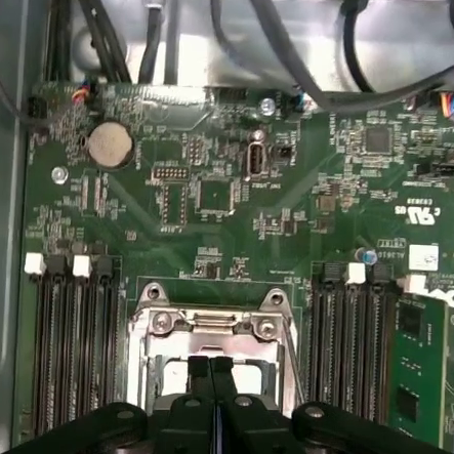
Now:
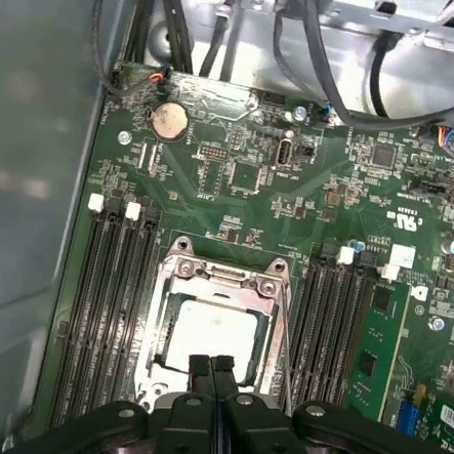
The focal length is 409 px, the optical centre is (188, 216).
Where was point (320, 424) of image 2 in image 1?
on the gripper
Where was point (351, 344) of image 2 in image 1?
[381, 380]
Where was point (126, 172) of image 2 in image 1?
[69, 217]
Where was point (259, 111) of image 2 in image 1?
[218, 112]
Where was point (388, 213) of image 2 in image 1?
[397, 208]
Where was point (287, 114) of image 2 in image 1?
[252, 110]
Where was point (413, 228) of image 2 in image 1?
[430, 220]
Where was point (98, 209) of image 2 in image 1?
[39, 271]
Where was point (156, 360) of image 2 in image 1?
hidden
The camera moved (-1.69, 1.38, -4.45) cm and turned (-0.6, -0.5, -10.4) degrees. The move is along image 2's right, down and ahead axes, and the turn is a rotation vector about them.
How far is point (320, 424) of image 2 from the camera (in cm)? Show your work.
In image 1: it moves with the camera, so can't triangulate
Depth ≈ 10.2 cm
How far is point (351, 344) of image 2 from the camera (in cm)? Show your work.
In image 1: (381, 380)
Lens distortion: small
Without the rotation = (381, 380) rotated by (0.6, 0.5, 10.4) degrees = (352, 408)
Disparity in y = 408 − 344 = 64 px
Pixels from centre = 408 − 216 = 192 px
Depth = (focal length × move down − pixels from centre × move ahead) / disparity = (409 × 1.38 − 192 × (-4.45)) / 64 = (564.42 − (-854.4)) / 64 = 1418.82 / 64 = 22.2 cm
